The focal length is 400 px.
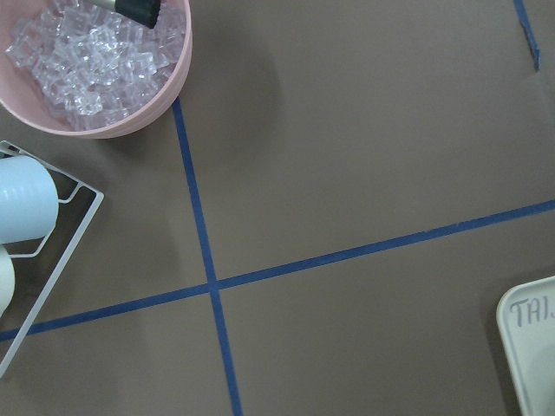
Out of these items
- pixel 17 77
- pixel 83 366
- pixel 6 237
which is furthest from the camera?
pixel 83 366

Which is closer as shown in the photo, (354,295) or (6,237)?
(6,237)

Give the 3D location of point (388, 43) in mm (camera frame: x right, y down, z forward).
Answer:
(125, -188, 456)

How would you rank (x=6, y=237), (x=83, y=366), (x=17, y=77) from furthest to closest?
(x=83, y=366)
(x=17, y=77)
(x=6, y=237)

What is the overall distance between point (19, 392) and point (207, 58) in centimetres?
42.2

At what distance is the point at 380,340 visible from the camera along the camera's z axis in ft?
1.39

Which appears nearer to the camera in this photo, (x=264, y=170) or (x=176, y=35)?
(x=176, y=35)

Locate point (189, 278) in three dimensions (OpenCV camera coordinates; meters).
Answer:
(-0.096, 0.075, 0.437)

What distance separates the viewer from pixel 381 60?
45.4 centimetres

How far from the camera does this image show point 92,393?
0.43 meters

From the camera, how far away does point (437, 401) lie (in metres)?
0.42

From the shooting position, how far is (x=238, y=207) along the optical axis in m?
0.44

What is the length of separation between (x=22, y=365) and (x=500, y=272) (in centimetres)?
52.3

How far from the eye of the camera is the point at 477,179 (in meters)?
0.44

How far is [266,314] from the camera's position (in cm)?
43.1

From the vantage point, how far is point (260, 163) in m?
0.45

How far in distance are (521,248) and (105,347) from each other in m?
0.46

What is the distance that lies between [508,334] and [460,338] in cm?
4.9

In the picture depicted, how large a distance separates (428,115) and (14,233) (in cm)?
42.3

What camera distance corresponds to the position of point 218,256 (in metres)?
0.44

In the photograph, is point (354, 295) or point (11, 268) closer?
point (11, 268)

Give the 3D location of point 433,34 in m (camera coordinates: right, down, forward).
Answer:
(0.176, -0.199, 0.455)

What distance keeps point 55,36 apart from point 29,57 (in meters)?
0.03
